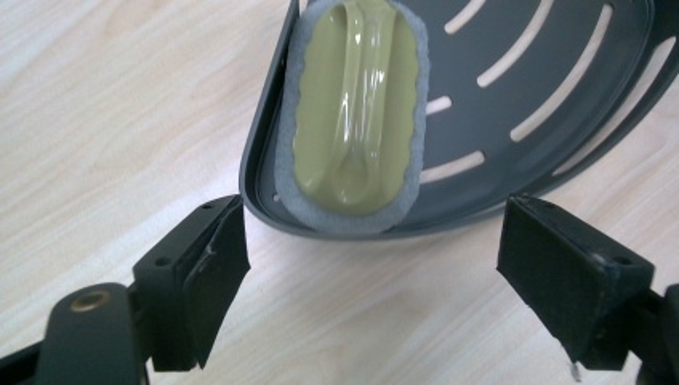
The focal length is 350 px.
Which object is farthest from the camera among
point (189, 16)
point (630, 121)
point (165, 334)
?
point (189, 16)

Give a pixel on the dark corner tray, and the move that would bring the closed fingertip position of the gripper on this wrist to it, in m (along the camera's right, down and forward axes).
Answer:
[553, 72], offset (0.130, -0.086, 0.112)

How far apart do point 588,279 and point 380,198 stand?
112 millimetres

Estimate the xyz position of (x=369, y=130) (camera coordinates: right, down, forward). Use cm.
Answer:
(1.4, -3.0, 16.9)

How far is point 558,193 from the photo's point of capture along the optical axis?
0.219 m

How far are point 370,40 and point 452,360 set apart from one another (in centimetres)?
18.5

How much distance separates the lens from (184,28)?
0.212 meters

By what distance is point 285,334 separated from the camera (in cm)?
20.0

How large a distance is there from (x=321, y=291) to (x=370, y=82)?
0.391 ft

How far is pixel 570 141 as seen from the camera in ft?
0.722

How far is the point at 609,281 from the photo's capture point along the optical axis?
64mm

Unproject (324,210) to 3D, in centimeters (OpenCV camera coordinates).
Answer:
(-0.8, 0.9, 18.1)

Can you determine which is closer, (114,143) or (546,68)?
(114,143)

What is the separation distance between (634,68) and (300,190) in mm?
234

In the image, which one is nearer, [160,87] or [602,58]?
[160,87]

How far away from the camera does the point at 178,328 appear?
0.067m

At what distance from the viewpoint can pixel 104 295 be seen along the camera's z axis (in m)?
0.063

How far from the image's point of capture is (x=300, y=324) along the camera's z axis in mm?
201
